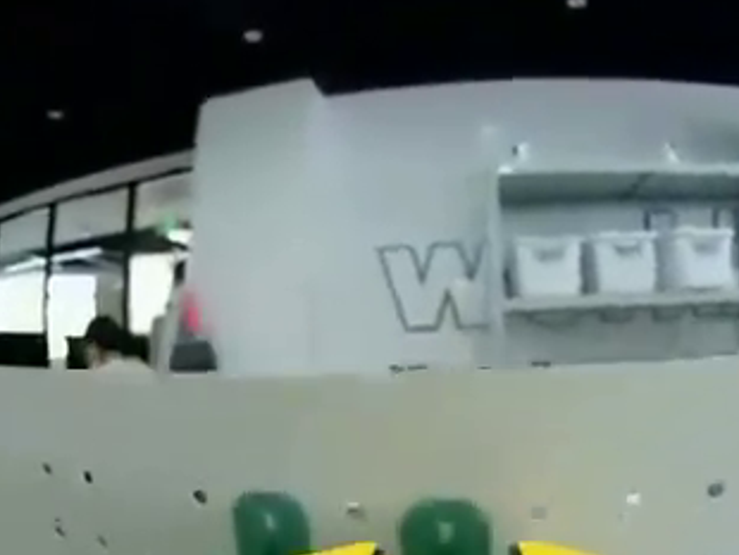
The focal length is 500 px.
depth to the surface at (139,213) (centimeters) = 375
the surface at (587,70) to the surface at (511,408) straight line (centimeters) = 306
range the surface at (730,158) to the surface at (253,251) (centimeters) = 272
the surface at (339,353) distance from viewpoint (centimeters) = 271
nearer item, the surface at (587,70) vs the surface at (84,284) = surface at (587,70)
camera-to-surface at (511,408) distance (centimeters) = 13
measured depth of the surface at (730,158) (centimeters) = 225
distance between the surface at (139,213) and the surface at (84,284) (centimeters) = 80
